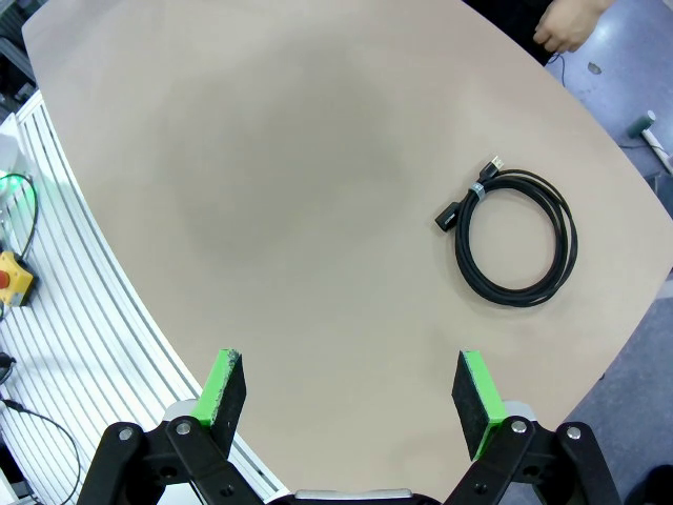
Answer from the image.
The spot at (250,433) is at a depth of 0.369 m.
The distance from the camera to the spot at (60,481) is 0.494 m.
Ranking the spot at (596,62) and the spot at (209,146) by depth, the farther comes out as the spot at (596,62).
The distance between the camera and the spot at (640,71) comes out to 1.408 m.
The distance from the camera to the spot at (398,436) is 0.363 m.
